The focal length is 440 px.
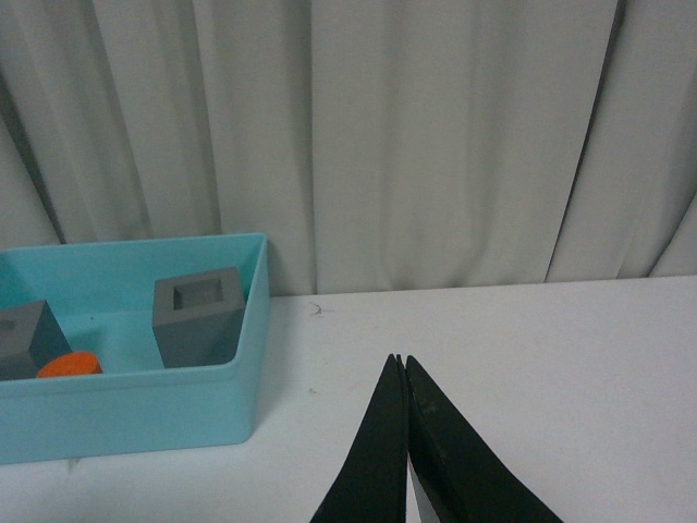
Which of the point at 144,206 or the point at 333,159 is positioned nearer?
the point at 333,159

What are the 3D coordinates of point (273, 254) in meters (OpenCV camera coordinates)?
(-0.097, -0.016, 0.558)

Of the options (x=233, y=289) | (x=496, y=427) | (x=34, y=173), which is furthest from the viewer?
(x=34, y=173)

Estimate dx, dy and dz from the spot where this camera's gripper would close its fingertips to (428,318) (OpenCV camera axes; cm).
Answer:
(9.2, 4.3, 44.5)

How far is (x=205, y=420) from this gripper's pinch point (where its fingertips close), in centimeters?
31.1

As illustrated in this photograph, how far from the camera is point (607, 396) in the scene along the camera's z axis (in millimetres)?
437

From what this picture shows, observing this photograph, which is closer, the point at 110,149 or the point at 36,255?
the point at 110,149

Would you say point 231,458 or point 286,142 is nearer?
point 231,458

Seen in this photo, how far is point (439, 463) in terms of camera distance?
2.64 inches

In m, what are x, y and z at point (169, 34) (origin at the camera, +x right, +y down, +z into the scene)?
(-0.173, -0.224, 0.414)

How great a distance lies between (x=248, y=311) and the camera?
39.3 centimetres

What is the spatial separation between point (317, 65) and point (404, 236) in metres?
0.232

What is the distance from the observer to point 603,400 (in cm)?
43.1

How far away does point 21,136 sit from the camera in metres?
0.486

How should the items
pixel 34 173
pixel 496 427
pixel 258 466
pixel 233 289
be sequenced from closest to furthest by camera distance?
pixel 258 466, pixel 496 427, pixel 233 289, pixel 34 173

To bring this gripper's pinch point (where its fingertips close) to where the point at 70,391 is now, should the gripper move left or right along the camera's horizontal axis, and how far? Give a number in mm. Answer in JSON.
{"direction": "left", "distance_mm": 222}

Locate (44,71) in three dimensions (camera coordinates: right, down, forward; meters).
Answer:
(-0.294, -0.188, 0.413)

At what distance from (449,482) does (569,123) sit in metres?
0.498

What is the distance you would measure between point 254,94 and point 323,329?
0.277m

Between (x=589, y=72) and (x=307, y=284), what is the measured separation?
405 millimetres

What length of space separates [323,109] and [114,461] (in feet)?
1.265

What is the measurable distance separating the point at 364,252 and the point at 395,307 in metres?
0.084

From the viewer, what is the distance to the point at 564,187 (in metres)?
0.513

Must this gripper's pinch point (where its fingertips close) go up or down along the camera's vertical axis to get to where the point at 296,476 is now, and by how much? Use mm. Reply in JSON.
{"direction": "down", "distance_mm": 155}

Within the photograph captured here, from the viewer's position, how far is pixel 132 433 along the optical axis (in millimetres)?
365

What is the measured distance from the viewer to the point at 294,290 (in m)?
0.593

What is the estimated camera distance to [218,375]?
0.333 metres
